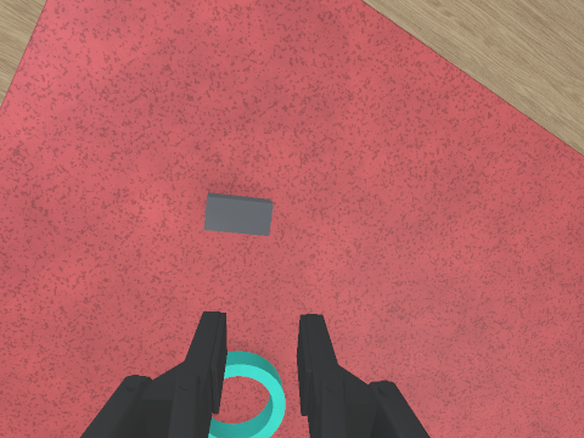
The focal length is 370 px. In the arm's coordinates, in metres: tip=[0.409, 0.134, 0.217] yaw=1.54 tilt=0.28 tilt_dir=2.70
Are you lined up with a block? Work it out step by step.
Block: pixel (237, 214)
Where the gripper would land: (241, 223)
Gap right in the picture ≈ -0.003 m
Gap up in the picture ≈ 0.008 m
Picture right, in the arm's axes = (cos(yaw), sin(yaw)) = (cos(1.54), sin(1.54)) = (0.031, 1.000)
Picture up, in the arm's axes = (-sin(yaw), cos(yaw)) = (-1.000, 0.031)
Move = gap right · picture right + gap up · picture up = -0.003 · (0.031, 1.000) + 0.008 · (-1.000, 0.031) = (-0.008, -0.003) m
Target = tip + move = (0.409, 0.134) + (-0.008, -0.003) = (0.401, 0.131) m
Distance to move = √((-0.008)² + (-0.003)²) = 0.009 m
Lined up (within 0.02 m)? 0.009 < 0.02, so yes
